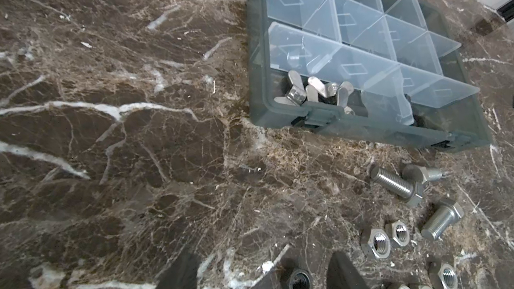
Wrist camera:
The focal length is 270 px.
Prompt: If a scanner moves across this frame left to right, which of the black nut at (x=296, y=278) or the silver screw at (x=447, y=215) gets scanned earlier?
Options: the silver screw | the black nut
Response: the black nut

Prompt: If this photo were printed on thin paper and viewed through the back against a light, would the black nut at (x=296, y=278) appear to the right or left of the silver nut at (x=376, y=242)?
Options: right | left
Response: right

